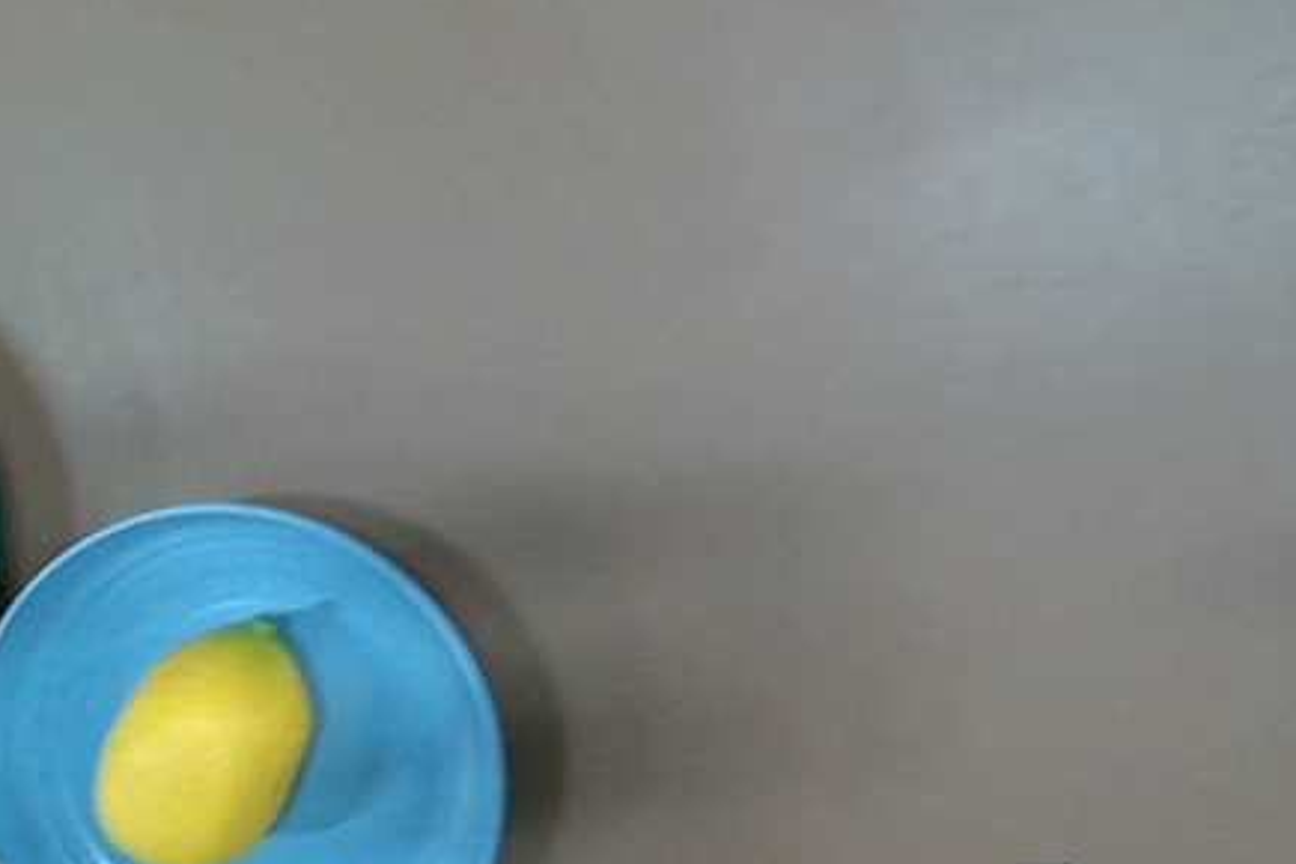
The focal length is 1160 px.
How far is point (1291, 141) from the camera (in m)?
0.392
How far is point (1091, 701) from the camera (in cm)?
41.8
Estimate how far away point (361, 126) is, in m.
0.405
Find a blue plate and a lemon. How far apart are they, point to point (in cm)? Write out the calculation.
Blue plate: at (400, 796), depth ≈ 41.6 cm
Lemon: at (201, 758), depth ≈ 36.5 cm
Difference in the image plane ≈ 5.5 cm
Depth difference = 41.6 - 36.5 = 5.1 cm
Distance = sqrt(difference in the image plane^2 + depth difference^2) = sqrt(5.5^2 + 5.1^2) = 7.5 cm
